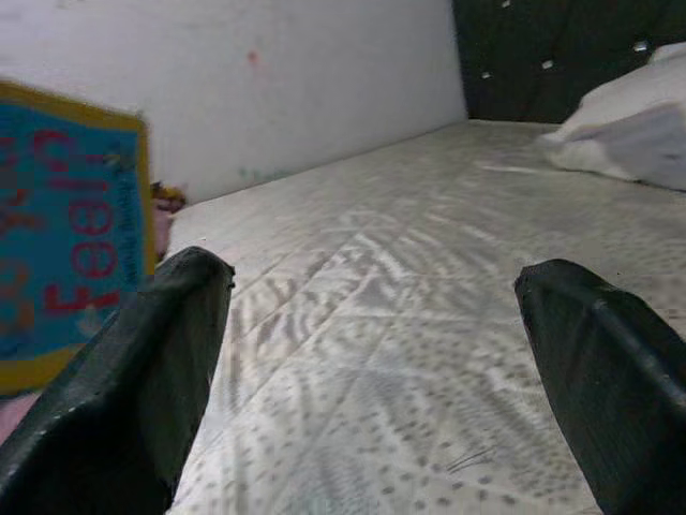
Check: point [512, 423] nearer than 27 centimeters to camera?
No.
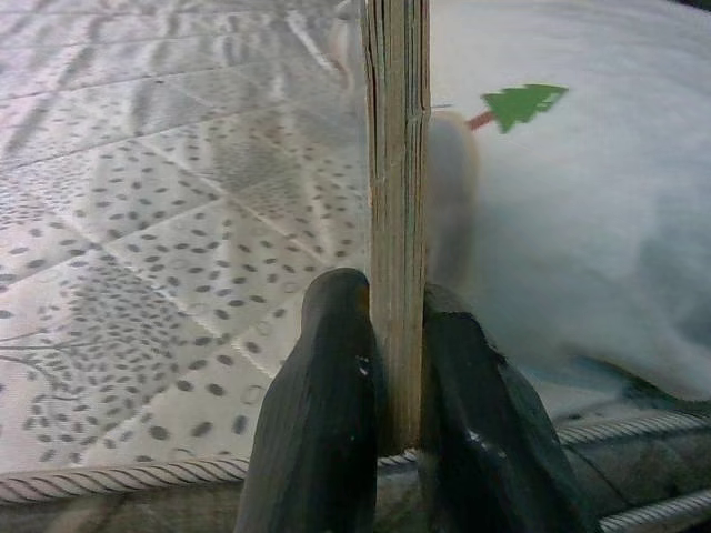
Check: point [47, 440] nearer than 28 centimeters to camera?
Yes.
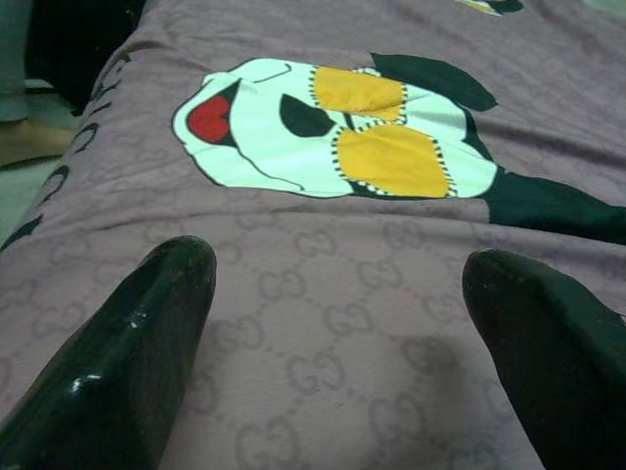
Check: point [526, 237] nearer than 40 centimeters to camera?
Yes.
